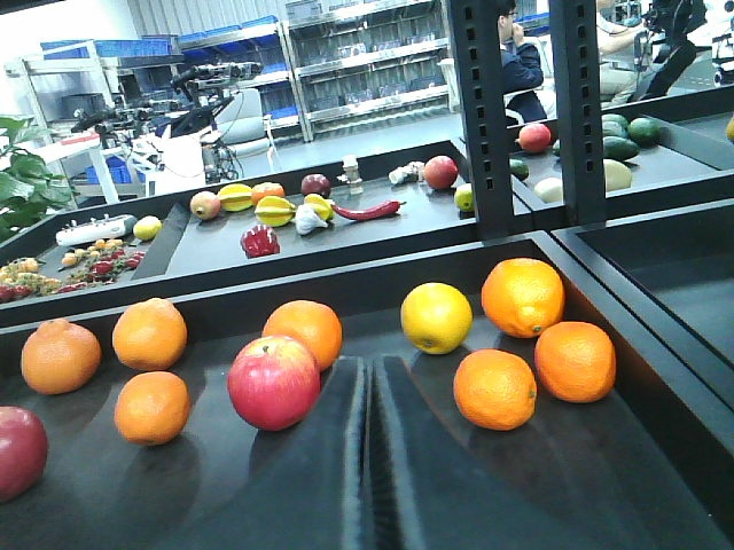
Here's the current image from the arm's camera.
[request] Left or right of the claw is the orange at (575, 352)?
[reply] Right
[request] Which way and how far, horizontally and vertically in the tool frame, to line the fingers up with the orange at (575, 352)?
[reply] Right by 196 mm and down by 197 mm
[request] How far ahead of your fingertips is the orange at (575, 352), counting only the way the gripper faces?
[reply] 352 mm
